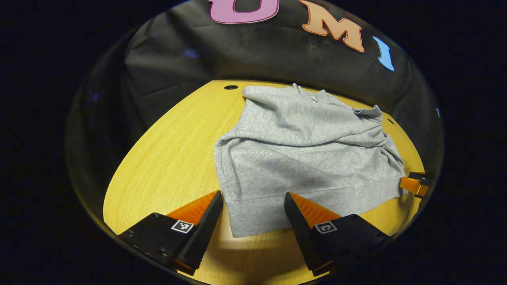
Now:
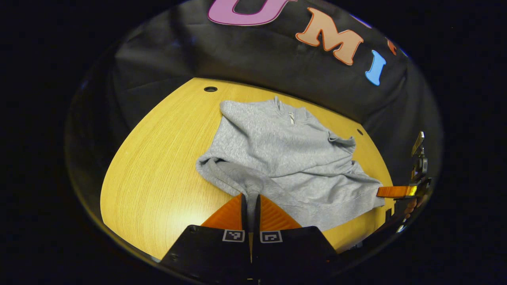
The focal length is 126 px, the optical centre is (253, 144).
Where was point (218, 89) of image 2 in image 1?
[239, 86]
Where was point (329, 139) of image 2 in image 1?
[355, 112]
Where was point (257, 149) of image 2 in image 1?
[287, 118]
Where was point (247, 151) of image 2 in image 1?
[277, 124]
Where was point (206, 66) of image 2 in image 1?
[224, 66]
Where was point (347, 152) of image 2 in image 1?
[376, 122]
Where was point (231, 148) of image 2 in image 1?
[259, 122]
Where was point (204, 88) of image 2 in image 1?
[224, 87]
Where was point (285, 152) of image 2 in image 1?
[316, 122]
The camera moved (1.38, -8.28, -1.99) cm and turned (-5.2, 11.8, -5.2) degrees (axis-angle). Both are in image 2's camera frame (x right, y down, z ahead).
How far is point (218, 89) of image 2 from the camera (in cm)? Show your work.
Same point in image 1: (239, 86)
Lens distortion: too large to triangulate
Estimated depth ≈ 45.1 cm
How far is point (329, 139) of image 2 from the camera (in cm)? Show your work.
Same point in image 1: (355, 112)
Lens distortion: too large to triangulate
Estimated depth ≈ 30.8 cm
